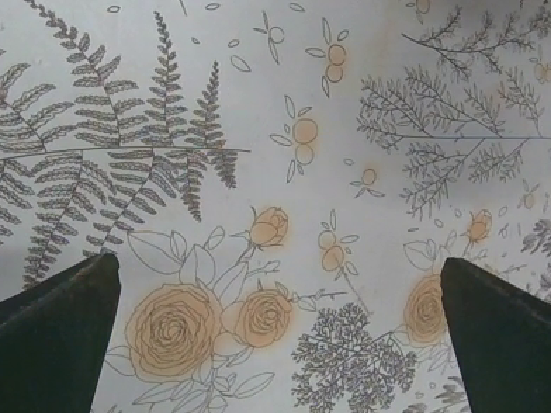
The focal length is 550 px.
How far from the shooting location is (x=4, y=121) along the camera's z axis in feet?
0.575

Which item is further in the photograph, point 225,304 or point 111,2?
point 225,304

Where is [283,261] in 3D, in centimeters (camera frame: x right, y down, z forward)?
(0.3, 2.4, 24.1)

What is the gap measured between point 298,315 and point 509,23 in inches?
7.75

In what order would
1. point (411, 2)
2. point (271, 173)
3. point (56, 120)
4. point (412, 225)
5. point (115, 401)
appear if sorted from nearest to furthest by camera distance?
point (56, 120) < point (115, 401) < point (271, 173) < point (411, 2) < point (412, 225)

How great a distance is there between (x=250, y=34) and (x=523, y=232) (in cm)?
21.6

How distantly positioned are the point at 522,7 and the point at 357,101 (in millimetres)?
129

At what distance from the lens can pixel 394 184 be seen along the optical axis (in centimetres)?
26.9

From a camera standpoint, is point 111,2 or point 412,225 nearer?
point 111,2

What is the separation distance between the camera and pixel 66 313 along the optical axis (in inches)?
4.58

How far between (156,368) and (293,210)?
8.5cm

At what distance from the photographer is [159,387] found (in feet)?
0.713

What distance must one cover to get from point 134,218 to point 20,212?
38 millimetres

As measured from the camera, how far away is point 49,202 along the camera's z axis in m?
0.186

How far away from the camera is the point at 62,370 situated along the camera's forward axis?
4.52 inches

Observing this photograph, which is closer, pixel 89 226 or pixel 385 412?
pixel 89 226

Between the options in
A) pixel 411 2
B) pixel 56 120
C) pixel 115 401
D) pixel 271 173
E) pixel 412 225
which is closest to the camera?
pixel 56 120

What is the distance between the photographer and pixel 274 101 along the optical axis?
0.227m

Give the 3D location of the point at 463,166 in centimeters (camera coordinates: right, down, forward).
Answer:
(10.1, -2.2, 29.4)

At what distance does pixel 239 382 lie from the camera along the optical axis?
0.238 m

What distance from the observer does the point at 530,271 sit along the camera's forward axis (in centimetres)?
34.4

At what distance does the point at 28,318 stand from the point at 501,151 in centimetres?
27.7

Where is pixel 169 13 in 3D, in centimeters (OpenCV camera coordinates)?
(-3.8, -6.9, 19.8)
